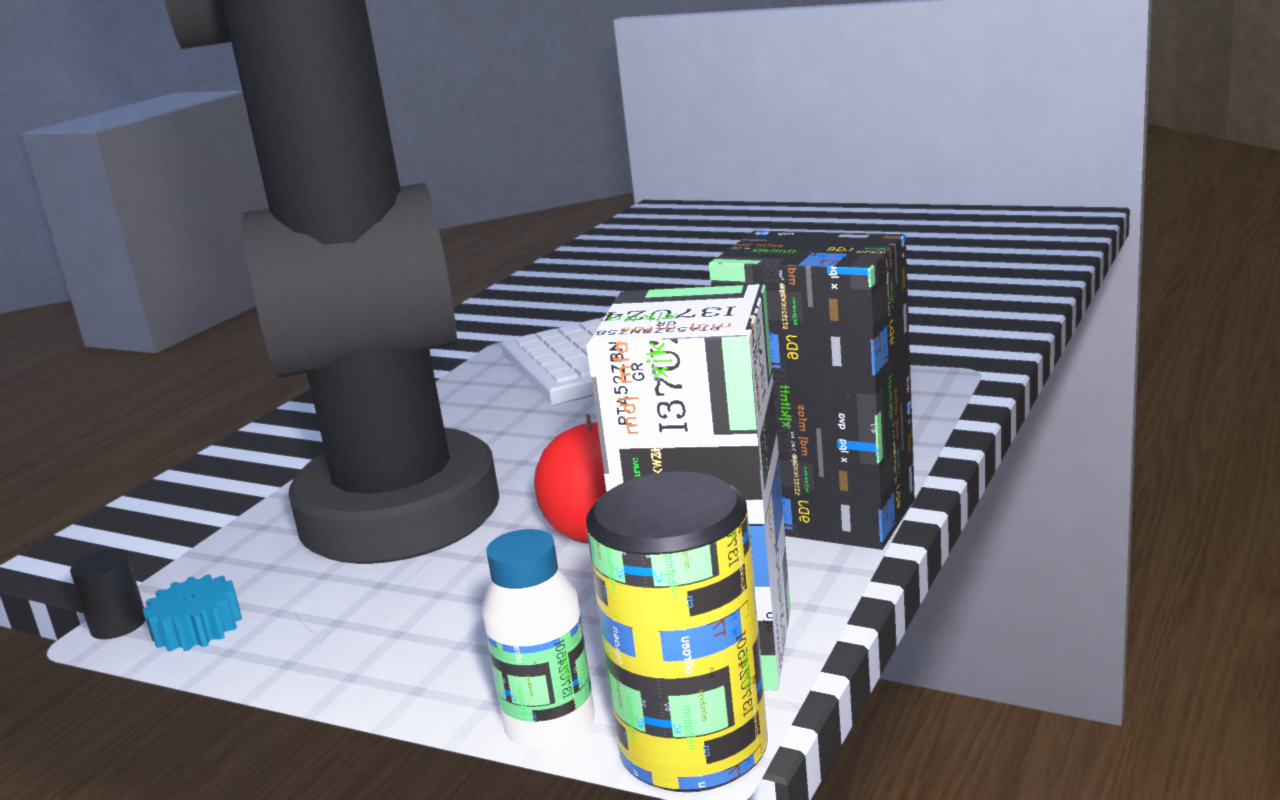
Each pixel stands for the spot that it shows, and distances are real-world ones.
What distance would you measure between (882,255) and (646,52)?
0.846 m

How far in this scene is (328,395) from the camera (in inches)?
29.45

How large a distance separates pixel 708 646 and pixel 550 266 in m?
0.830

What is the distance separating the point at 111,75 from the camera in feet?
11.819

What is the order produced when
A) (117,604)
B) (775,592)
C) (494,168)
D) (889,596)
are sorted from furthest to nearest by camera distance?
(494,168), (117,604), (889,596), (775,592)

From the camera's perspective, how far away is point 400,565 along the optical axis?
2.472 ft

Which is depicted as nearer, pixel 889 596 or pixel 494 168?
pixel 889 596

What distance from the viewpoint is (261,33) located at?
670 millimetres

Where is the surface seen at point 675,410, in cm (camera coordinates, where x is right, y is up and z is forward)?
(1.5, -0.4, 55.1)

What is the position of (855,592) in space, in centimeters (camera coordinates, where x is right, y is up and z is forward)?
(11.2, -10.0, 67.1)

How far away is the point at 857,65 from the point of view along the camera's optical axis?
52.51 inches

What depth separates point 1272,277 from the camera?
2.809 meters

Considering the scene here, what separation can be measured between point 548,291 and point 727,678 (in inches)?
29.27

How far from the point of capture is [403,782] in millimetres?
1544

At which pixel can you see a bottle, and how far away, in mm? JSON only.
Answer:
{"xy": [536, 643], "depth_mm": 558}

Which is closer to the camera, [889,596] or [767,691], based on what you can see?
[767,691]

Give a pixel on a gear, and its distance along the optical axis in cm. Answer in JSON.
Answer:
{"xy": [192, 612], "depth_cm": 69.1}

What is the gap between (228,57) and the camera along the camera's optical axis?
368.5 cm

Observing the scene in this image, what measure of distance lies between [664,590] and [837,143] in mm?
966
